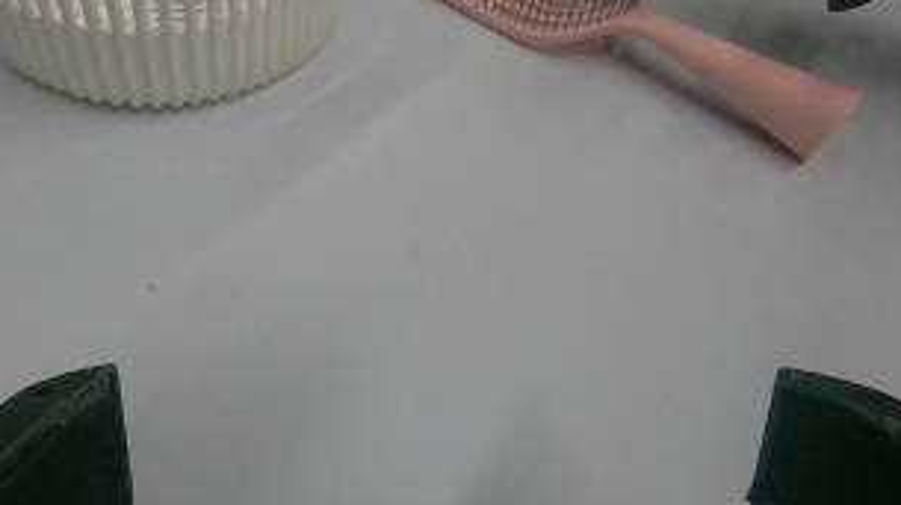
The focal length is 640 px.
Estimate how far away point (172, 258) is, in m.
0.20
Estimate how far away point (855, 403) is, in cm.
7.3
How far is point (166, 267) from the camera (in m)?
0.20
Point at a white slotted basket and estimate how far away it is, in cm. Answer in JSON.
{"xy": [217, 42], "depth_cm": 22.6}
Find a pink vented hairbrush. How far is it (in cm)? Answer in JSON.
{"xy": [796, 101], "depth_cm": 26.8}
